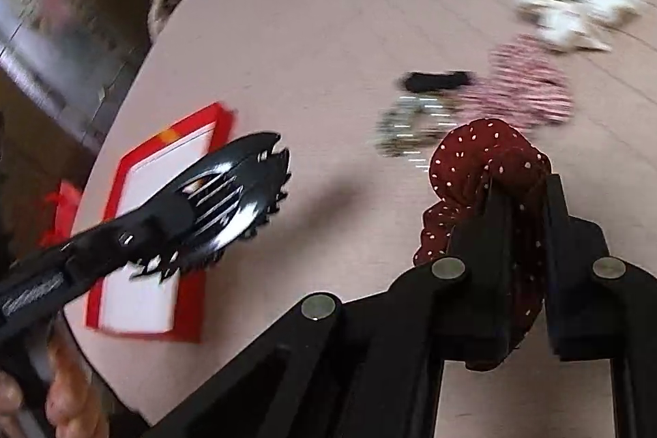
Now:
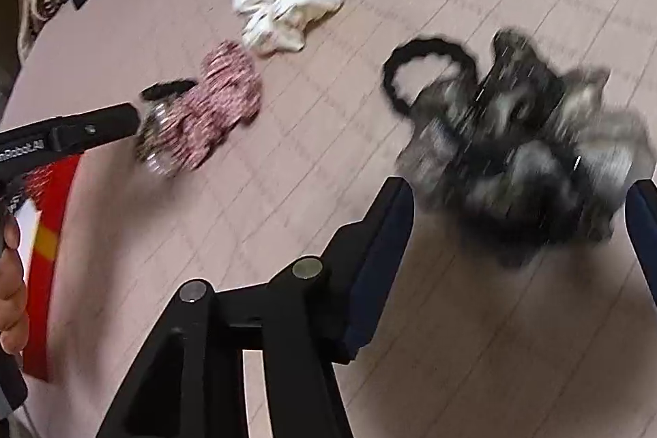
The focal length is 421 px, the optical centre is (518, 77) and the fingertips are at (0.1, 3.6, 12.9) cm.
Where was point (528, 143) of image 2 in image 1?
out of view
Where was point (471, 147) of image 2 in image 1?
out of view
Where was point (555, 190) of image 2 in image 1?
out of view
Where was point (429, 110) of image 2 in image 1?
out of view
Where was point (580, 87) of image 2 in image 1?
out of view
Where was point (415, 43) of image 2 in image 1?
out of view
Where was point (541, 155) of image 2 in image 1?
out of view
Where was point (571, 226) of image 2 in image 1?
out of view
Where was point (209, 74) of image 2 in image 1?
[509, 68]
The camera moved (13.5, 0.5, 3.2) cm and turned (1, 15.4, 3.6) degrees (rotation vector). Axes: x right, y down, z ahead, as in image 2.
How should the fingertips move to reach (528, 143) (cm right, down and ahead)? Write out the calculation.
Same point in image 1: out of view, so can't triangulate
Estimated depth ≈ 14.9 cm
Right of the camera = (x - centre x) * depth / focal length = (528 - 518) * 14.9 / 421 = 0.4 cm
Down from the camera = (y - centre y) * depth / focal length = (143 - 77) * 14.9 / 421 = 2.3 cm
Offset = (right, down, depth) - fingertips = (0.4, 2.3, 14.9) - (0.1, 3.6, 12.9) = (0.3, -1.3, 2.0) cm
Would closing now pinch that exact spot? no
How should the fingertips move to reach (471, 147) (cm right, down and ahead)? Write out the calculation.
Same point in image 1: out of view, so can't triangulate
Estimated depth ≈ 15.5 cm
Right of the camera = (x - centre x) * depth / focal length = (471 - 518) * 15.5 / 421 = -1.7 cm
Down from the camera = (y - centre y) * depth / focal length = (147 - 77) * 15.5 / 421 = 2.6 cm
Offset = (right, down, depth) - fingertips = (-1.7, 2.6, 15.5) - (0.1, 3.6, 12.9) = (-1.8, -1.0, 2.6) cm
Would closing now pinch that exact spot? no
